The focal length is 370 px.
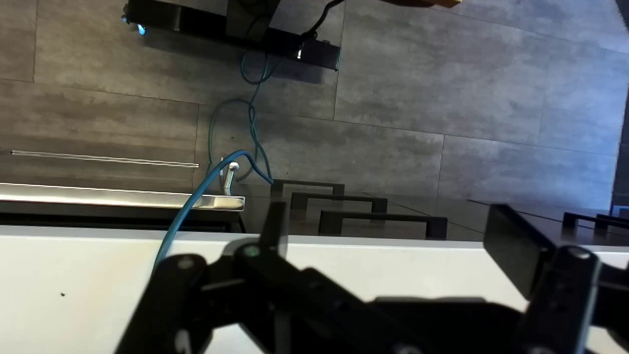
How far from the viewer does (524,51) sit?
1.464 m

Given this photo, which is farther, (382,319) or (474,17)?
(474,17)

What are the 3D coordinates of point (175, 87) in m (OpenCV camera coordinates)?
(-0.433, -0.279, 1.152)

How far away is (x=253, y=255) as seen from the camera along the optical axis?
0.370ft

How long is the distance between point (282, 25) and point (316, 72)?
7.24 inches

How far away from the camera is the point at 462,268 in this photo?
481mm

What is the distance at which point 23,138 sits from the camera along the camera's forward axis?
3.498ft

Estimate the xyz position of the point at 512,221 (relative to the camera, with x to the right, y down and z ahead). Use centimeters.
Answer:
(7.4, 1.7, 13.8)

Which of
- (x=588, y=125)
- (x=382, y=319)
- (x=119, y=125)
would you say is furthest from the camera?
(x=588, y=125)

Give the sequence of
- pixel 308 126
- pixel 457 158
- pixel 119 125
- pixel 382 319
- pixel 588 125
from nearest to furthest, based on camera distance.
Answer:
pixel 382 319 → pixel 119 125 → pixel 308 126 → pixel 457 158 → pixel 588 125

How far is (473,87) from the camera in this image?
1.422 m

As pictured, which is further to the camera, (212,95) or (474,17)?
(474,17)

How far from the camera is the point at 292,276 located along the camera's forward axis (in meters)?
0.095

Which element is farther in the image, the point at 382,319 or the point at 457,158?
the point at 457,158

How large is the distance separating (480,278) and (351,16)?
1051 mm

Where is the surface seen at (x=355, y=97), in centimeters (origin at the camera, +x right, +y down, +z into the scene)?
(14.5, -28.0, 130.7)

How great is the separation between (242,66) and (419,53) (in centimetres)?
64.4

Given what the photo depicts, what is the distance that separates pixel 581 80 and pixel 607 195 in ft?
1.725

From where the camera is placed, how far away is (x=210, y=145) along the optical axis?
1192 mm

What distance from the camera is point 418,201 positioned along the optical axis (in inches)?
47.04

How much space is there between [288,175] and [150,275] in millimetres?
895

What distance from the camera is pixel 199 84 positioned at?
116.7 cm

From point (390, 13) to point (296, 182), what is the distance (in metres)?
0.720
